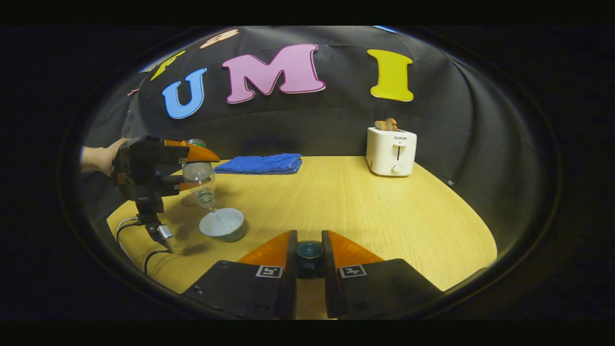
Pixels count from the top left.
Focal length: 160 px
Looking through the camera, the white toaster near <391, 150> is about 378 millimetres away.
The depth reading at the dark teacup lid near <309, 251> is 111 millimetres.
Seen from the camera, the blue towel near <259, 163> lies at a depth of 570 millimetres.
